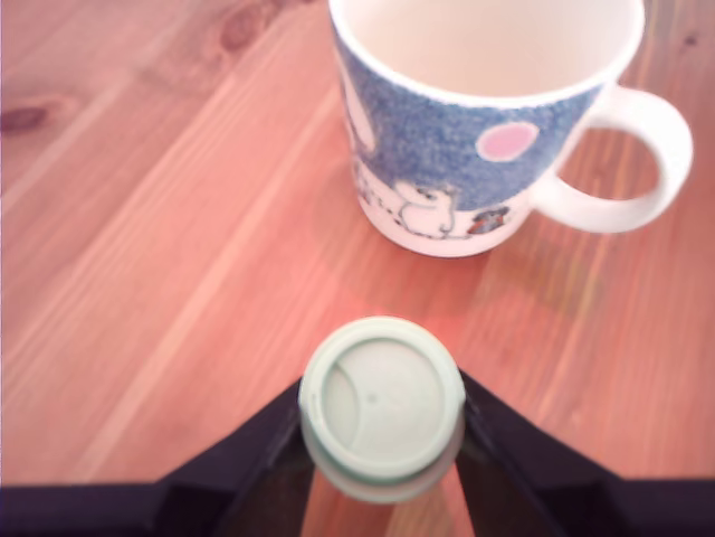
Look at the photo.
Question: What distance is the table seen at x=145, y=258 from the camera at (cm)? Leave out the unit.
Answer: 18.8

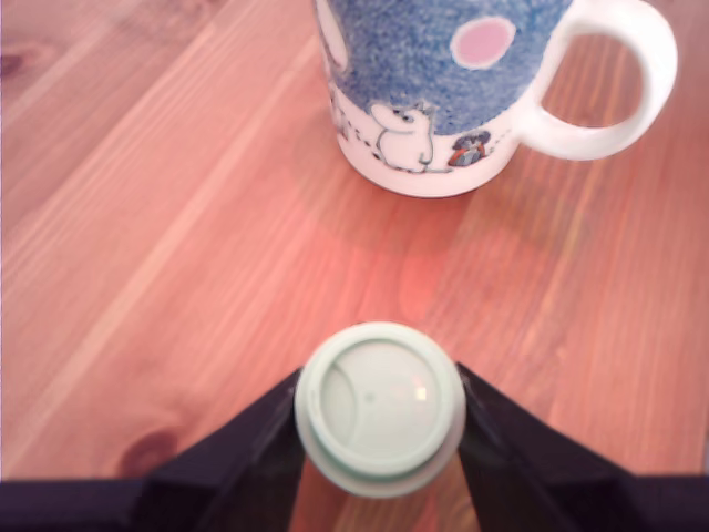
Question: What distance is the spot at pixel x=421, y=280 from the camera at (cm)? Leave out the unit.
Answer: 16.4

